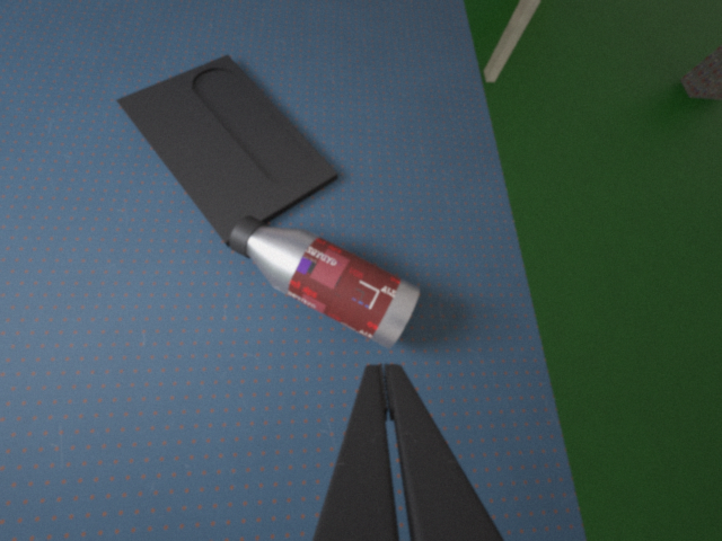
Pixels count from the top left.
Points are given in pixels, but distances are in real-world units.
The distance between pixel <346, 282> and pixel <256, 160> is 15.9 cm.
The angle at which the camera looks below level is 69°.
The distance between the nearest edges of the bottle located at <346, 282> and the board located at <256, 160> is 0.8 cm.
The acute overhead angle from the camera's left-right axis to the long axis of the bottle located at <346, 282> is 27°.
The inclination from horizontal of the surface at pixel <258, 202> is 0°.
